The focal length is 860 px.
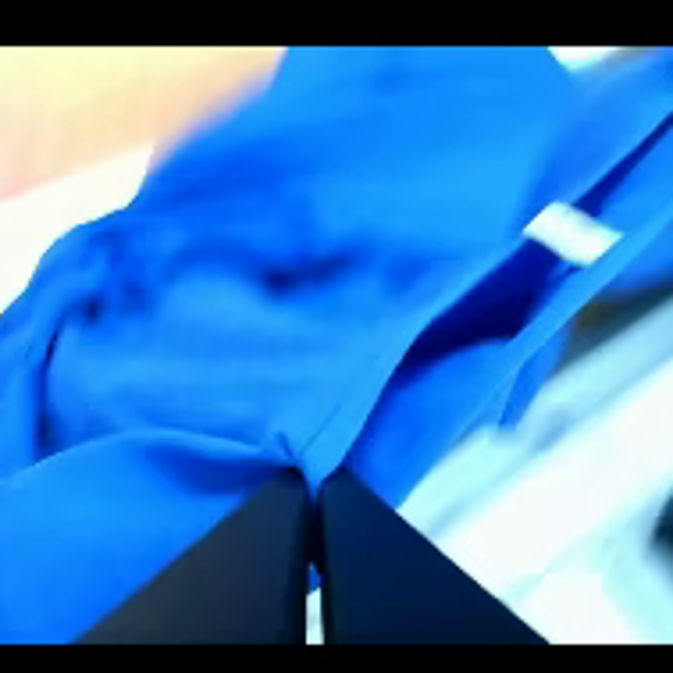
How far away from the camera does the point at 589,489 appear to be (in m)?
0.655

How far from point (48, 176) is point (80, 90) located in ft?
0.268

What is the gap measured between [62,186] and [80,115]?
6.5cm

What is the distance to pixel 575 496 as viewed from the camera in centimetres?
66.1

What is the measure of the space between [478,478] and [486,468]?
0.010 metres

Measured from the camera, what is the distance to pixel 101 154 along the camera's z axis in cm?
62.2

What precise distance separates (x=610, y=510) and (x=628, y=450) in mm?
49

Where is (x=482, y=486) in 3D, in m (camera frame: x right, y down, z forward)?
(0.109, 0.112, 0.641)

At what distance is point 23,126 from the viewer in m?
0.617

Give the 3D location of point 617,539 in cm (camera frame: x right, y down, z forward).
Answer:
(21.5, 15.6, 66.3)

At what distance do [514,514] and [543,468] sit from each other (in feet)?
0.141

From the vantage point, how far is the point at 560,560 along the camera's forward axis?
0.634 metres

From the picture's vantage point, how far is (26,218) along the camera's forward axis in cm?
58.8

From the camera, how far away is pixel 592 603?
638 mm

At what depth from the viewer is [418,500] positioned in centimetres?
62.9

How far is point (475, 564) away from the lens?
62.2 centimetres

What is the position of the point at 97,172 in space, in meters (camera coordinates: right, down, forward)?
(-0.173, -0.119, 0.615)

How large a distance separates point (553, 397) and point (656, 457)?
92mm
